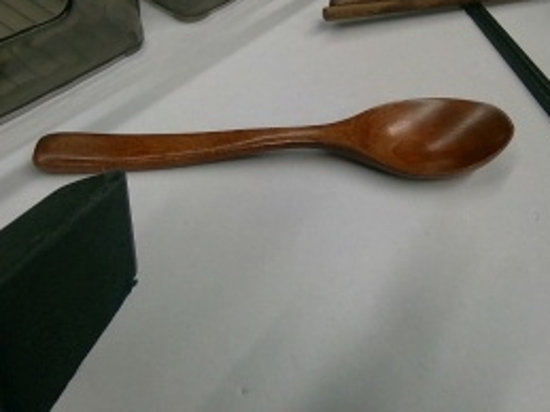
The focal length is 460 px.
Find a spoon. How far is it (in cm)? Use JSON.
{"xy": [425, 139], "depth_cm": 19.1}
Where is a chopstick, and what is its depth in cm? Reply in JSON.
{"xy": [353, 7], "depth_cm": 24.6}
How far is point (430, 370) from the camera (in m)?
0.140
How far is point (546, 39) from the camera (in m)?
0.272
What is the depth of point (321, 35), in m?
0.246
